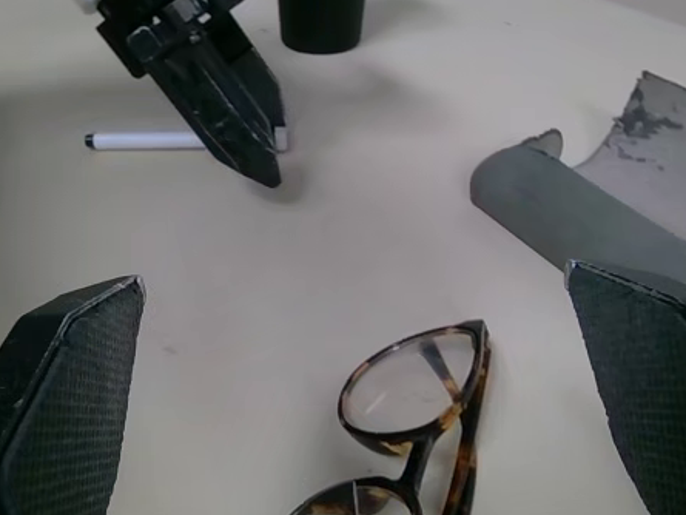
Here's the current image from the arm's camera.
- For my depth test, please say which of pixel (313, 205) and pixel (598, 276) is the farther object. Use a full sentence.
- Of pixel (313, 205) and pixel (598, 276), the one farther from the camera is pixel (313, 205).
- Tell me how far into the scene pixel (605, 347) sits, measured from the camera. Use centimeters. Use a full sentence.
- The distance from the camera to pixel (605, 347) comes out to 9.4 cm.
- Distance of pixel (507, 378) from the lens? Use centimeters. Tell me briefly.
- Pixel (507, 378) appears at a camera distance of 21.0 cm.
- What's the straight distance from pixel (507, 378) over to pixel (598, 276)? Use centimeters. Use a full sentence.
- The vector from pixel (507, 378) to pixel (598, 276) has a length of 12.2 cm.
